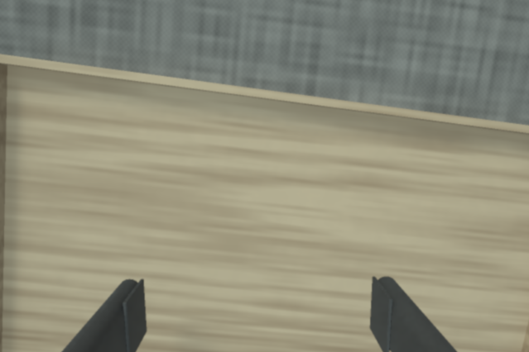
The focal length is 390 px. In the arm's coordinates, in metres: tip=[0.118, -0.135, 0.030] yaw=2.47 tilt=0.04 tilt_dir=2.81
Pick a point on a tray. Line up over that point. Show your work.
Tray: pixel (258, 238)
Spot straight below the gripper: (256, 277)
Gap right in the picture: about 0.001 m
Gap up in the picture: about 0.020 m
Picture right, in the arm's axes = (cos(yaw), sin(yaw)) = (cos(2.47), sin(2.47)) = (-0.783, 0.622)
Picture up, in the arm's axes = (-sin(yaw), cos(yaw)) = (-0.622, -0.783)
Move = gap right * picture right + gap up * picture up = 0.001 * (-0.783, 0.622) + 0.020 * (-0.622, -0.783) = (-0.013, -0.015) m
Target = tip + move = (0.118, -0.135) + (-0.013, -0.015) = (0.105, -0.150) m
Length of the move = sqrt((-0.013)^2 + (-0.015)^2) = 0.01985 m
Lined up before the move (within 0.02 m)? 0.01985 < 0.02, so yes
